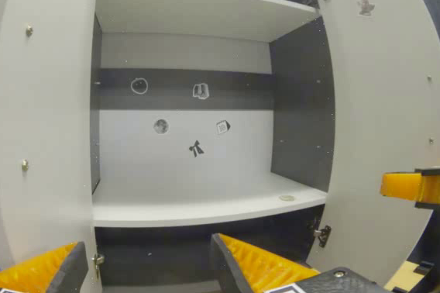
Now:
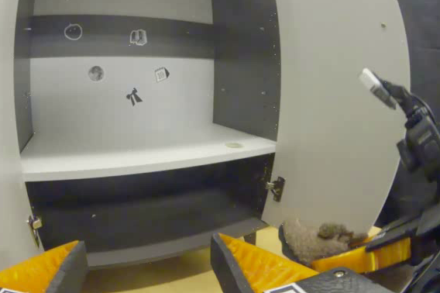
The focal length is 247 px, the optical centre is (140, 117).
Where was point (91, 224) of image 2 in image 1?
[146, 262]
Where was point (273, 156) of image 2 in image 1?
[322, 207]
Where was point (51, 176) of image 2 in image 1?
[117, 223]
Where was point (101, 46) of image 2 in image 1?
[165, 99]
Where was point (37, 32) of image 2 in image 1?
[105, 85]
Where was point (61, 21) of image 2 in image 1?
[128, 75]
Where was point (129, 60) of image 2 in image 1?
[192, 114]
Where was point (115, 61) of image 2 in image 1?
[178, 114]
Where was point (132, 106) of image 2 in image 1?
[194, 158]
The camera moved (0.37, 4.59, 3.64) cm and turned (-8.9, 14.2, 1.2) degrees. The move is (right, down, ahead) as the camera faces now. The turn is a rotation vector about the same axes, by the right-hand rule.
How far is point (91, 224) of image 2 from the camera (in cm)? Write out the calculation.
Same point in image 1: (146, 262)
Lens distortion: too large to triangulate
Depth by eye ≈ 52.5 cm
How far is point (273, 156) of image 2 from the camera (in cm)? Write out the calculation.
Same point in image 1: (322, 207)
Lens distortion: too large to triangulate
Depth by eye ≈ 46.5 cm
